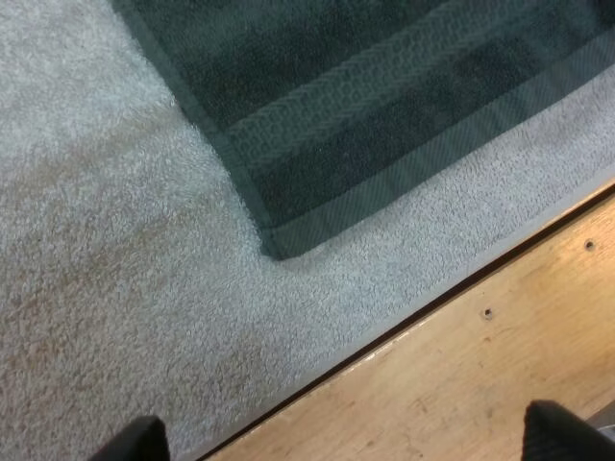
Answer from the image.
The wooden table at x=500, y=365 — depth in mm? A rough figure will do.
327
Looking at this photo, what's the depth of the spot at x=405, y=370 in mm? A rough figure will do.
317
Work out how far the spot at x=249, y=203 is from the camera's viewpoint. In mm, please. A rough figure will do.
292
